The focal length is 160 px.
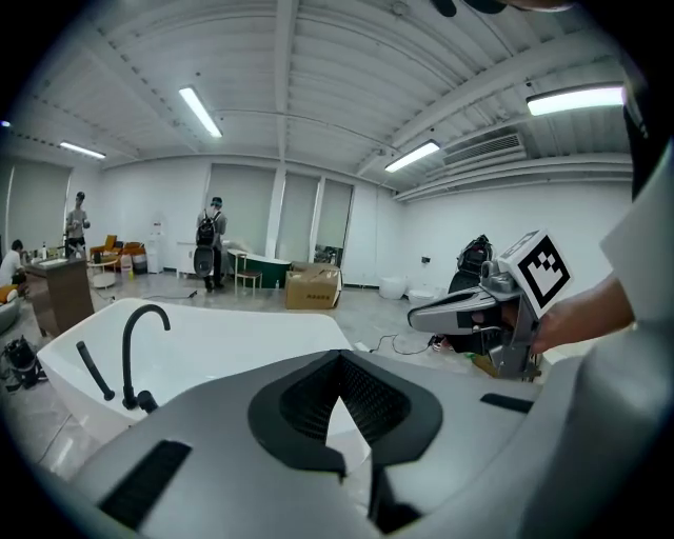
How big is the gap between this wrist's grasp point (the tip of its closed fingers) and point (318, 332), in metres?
0.915

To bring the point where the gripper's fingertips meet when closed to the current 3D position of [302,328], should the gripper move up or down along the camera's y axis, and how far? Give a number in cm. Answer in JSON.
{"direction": "down", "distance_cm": 31.0}

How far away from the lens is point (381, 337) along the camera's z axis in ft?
6.572

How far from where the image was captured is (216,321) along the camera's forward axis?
0.790 m

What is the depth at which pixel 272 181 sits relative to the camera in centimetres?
325.3

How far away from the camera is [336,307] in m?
2.718

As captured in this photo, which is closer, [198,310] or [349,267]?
[198,310]

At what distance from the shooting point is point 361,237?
3.993 metres

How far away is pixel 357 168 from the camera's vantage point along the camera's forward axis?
10.873ft

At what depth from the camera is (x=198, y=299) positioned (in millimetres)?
2013

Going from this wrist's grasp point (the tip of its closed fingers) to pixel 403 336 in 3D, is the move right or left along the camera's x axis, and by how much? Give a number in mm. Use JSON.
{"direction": "right", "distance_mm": 948}

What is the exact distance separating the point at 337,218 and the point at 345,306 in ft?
7.249

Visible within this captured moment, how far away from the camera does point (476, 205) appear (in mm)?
2253

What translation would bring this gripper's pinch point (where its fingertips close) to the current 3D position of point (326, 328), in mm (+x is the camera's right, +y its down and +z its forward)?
(-71, 311, 848)

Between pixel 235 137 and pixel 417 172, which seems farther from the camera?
pixel 417 172

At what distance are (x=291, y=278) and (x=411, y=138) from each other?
293.6 cm

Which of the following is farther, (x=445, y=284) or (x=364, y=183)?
(x=364, y=183)

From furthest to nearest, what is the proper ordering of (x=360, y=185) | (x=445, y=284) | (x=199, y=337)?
1. (x=360, y=185)
2. (x=445, y=284)
3. (x=199, y=337)

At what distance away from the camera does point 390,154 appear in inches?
100.29

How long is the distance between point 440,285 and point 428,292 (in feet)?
0.962

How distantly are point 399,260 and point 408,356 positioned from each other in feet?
9.867

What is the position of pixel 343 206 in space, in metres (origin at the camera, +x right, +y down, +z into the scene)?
(0.167, -1.605, 3.814)

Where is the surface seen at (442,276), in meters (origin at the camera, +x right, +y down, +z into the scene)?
(2.169, 0.114, 2.917)

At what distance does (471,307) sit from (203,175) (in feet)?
15.248

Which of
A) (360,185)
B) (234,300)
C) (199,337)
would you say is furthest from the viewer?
(360,185)

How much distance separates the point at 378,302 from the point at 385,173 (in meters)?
3.030

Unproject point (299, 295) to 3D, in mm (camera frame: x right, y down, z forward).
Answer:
(-568, 372, 2355)
